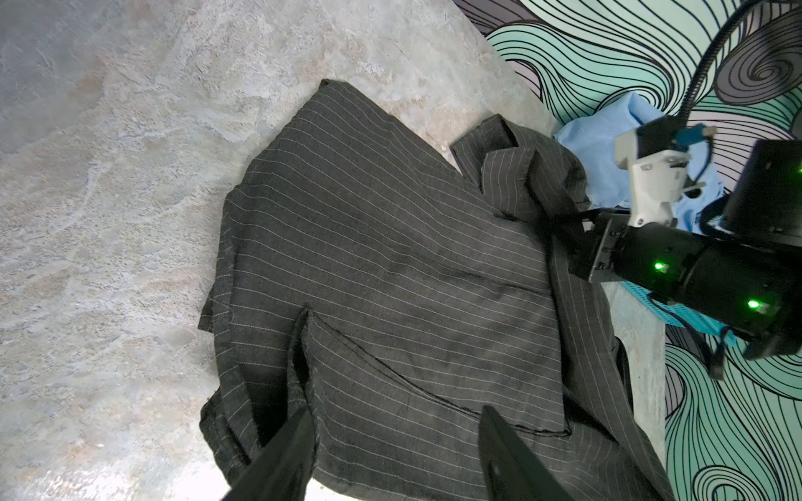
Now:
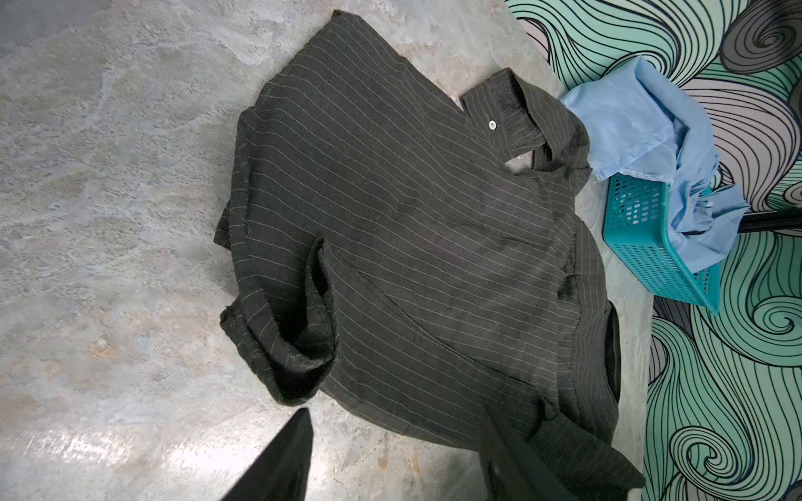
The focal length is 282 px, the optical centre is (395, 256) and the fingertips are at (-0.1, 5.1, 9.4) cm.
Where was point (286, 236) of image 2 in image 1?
[272, 315]
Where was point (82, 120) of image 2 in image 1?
[67, 218]
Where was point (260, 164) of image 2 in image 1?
[245, 244]
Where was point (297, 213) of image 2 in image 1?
[284, 287]
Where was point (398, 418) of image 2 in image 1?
[393, 493]
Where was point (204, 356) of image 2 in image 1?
[186, 444]
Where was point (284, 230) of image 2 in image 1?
[270, 309]
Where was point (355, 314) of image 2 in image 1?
[344, 384]
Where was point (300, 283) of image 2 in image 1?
[285, 364]
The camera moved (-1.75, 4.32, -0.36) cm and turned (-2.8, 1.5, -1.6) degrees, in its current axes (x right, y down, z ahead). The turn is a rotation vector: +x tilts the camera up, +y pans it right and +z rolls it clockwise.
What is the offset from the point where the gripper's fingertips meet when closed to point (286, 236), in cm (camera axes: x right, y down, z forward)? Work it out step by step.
Match in image 1: (272, 315)
Lens distortion: small, but non-square pixels can throw off triangulation
Depth by eye ~ 22.6 cm
Right of the camera = (x - centre x) * depth / focal length = (286 - 395) * 22.6 / 282 = -8.7 cm
Down from the camera = (y - centre y) * depth / focal length = (236 - 256) * 22.6 / 282 = -1.6 cm
From the fingertips = (right, down, depth) - fingertips = (-8.7, -1.6, 22.6) - (-0.1, 5.1, 9.4) = (-8.6, -6.7, 13.2) cm
Between the fingers? no
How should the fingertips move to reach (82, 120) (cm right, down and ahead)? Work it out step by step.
Match in image 1: (67, 218)
Lens distortion: small, but non-square pixels can throw off triangulation
Depth by eye ~ 17.9 cm
Right of the camera ~ -19.9 cm
Down from the camera ~ -8.2 cm
From the fingertips = (right, down, depth) - fingertips = (-19.9, -8.2, 17.9) - (-0.1, 5.1, 9.4) = (-19.8, -13.3, 8.5) cm
Between the fingers? no
